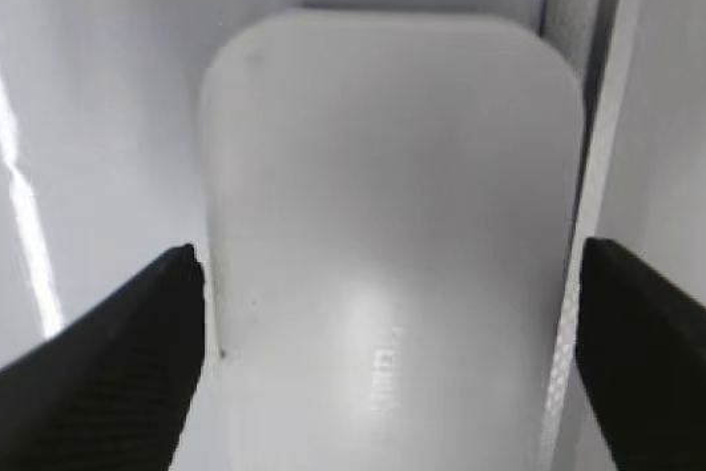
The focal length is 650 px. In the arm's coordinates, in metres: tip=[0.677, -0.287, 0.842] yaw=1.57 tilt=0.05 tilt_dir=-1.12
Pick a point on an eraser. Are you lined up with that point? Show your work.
Eraser: at (392, 162)
Going straight down, the gripper lands at: (388, 287)
Offset right in the picture ≈ 0.001 m
Offset up in the picture ≈ 0.026 m
Picture right, in the arm's axes = (cos(yaw), sin(yaw)) = (cos(1.57), sin(1.57)) = (0.001, 1.000)
Picture up, in the arm's axes = (-sin(yaw), cos(yaw)) = (-1.000, 0.001)
Move = offset right × picture right + offset up × picture up = 0.001 × (0.001, 1.000) + 0.026 × (-1.000, 0.001) = (-0.026, 0.001) m
Target = tip + move = (0.677, -0.287) + (-0.026, 0.001) = (0.651, -0.286) m
Distance to move = √((-0.026)² + 0.001²) = 0.026 m
Lined up (within 0.02 m)? 0.026 ≥ 0.02, so no
